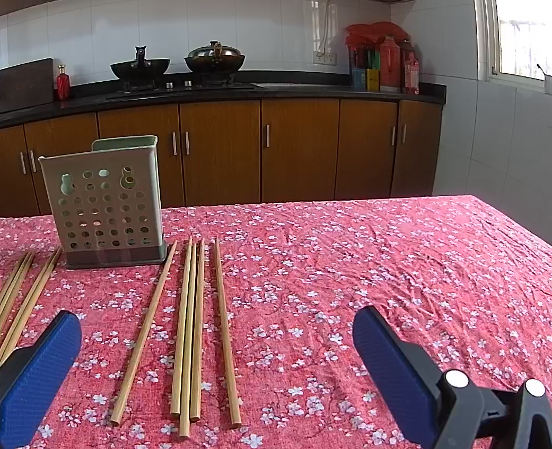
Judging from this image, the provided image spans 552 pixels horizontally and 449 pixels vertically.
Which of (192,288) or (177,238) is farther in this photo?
(177,238)

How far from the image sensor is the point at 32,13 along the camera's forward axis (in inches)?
50.99

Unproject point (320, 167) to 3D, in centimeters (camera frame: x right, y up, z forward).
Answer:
(23.5, 29.3, 169.6)

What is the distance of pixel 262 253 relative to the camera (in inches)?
16.14

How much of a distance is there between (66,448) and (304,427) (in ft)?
0.544

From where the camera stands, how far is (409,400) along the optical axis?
0.240 ft

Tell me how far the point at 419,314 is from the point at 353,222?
22.6 cm

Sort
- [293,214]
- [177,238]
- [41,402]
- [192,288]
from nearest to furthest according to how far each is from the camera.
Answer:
[41,402] → [192,288] → [177,238] → [293,214]

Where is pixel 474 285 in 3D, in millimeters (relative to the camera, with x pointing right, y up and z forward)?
(254, -76, 354)

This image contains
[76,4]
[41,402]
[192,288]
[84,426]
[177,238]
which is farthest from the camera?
[76,4]

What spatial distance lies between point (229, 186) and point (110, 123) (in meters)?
0.652

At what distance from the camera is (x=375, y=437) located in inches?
7.44

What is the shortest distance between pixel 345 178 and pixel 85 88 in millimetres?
1625

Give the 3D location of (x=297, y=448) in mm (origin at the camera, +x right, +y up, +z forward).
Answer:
(21, -149, 182)

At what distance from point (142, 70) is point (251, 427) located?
5.273 feet

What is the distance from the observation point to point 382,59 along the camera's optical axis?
70.17 inches

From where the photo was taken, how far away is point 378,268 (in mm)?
392

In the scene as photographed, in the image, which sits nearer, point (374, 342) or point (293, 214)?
point (374, 342)

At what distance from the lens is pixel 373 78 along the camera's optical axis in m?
1.909

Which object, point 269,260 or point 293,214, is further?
point 293,214

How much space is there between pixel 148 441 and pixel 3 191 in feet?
5.495

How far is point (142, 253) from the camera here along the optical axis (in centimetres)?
36.3

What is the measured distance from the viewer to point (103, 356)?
0.232 meters
